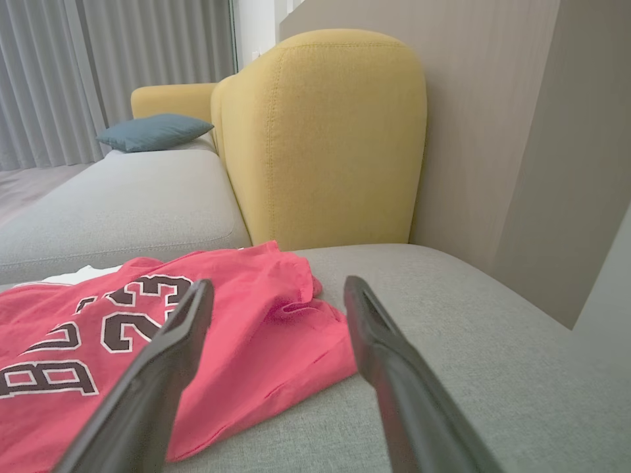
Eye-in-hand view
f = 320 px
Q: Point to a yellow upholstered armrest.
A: x=319, y=131
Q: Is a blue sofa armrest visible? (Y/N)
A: N.
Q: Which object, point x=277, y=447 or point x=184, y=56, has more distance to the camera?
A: point x=184, y=56
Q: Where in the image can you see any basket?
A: Basket not found.
